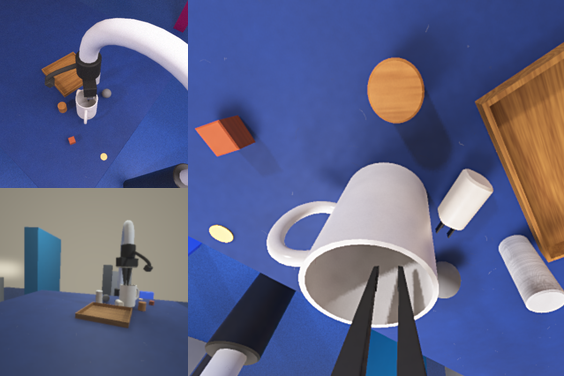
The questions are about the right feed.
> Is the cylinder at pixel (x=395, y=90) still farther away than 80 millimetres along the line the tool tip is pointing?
no
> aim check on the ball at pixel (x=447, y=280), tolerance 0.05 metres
no
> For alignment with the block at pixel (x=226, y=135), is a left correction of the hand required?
yes
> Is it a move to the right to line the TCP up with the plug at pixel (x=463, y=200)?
yes
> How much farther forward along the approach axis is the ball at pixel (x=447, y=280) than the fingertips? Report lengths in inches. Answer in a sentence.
The along-axis distance from the fingertips to the ball at pixel (x=447, y=280) works out to 1.7 inches.
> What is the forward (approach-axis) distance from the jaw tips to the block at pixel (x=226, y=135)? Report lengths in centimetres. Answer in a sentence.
In the pointing direction, the distance still to close between the jaws and the block at pixel (x=226, y=135) is 5.9 centimetres.
